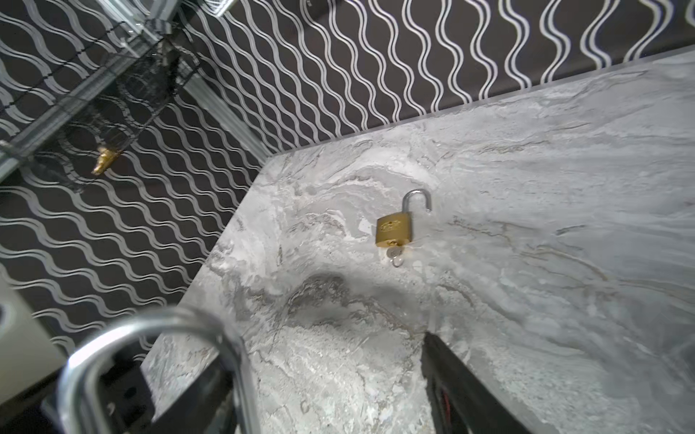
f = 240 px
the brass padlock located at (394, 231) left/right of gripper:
right
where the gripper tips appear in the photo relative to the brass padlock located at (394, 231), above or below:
below
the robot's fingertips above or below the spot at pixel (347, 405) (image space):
above
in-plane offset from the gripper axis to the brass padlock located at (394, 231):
right 8cm / down 9cm
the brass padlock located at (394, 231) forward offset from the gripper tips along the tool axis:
22cm
